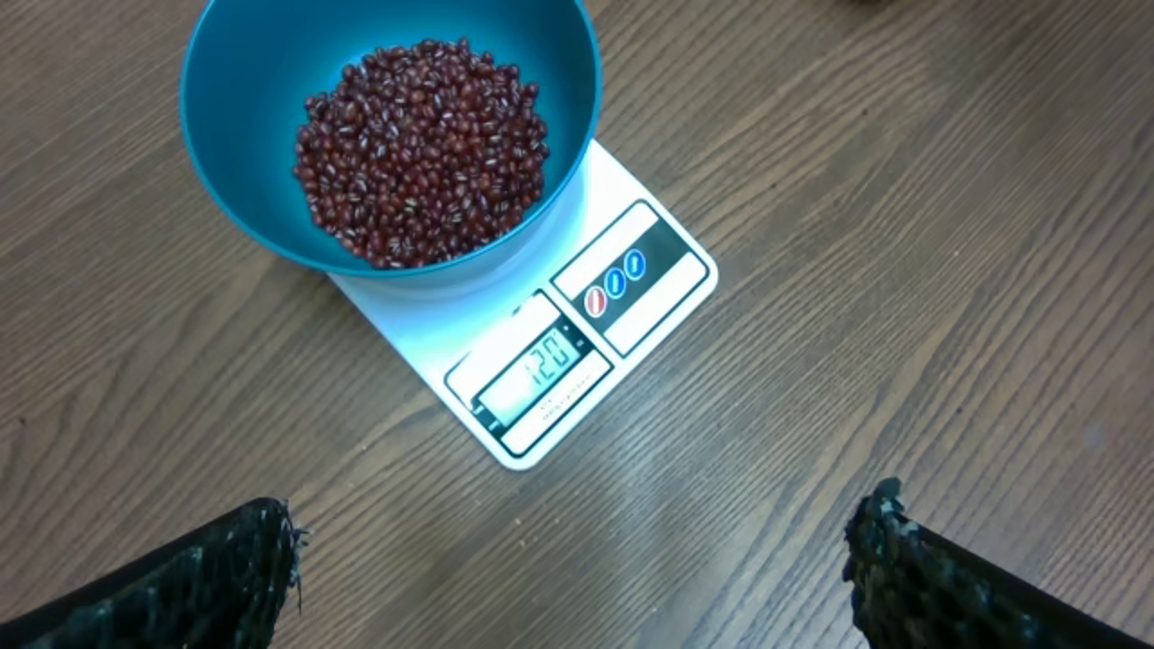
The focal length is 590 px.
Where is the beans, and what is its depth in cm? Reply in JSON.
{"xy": [422, 155], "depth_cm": 27.7}
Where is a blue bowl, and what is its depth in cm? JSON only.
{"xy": [233, 110], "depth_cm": 25.3}
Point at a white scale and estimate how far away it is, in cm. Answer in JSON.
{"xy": [581, 316], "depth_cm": 30.1}
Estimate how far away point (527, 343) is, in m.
0.30
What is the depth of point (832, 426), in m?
0.31
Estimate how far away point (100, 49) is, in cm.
34.7
